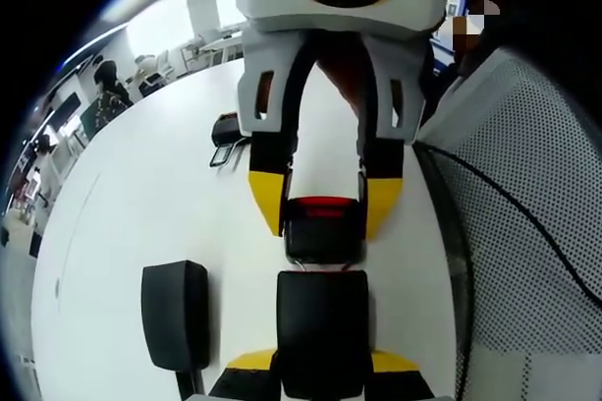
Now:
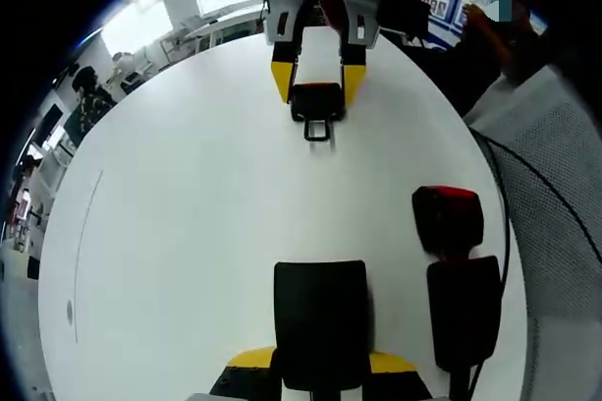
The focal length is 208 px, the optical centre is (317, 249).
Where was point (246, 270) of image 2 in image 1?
[152, 261]
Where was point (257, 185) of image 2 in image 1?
[176, 195]
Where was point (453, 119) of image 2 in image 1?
hidden
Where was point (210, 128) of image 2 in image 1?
[166, 147]
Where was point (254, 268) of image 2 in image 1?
[156, 260]
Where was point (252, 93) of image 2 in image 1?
[205, 116]
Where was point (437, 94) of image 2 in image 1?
hidden
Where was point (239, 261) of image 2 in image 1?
[149, 253]
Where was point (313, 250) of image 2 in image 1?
[194, 249]
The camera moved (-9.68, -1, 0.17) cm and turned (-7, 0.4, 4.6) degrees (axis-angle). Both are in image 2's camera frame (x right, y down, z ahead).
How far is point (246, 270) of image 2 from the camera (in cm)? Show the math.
In image 1: (152, 261)
Lens distortion: too large to triangulate
Depth by eye: about 13.8 cm
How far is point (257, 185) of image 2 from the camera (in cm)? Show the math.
In image 1: (176, 195)
Lens distortion: too large to triangulate
Depth by eye: about 15.5 cm
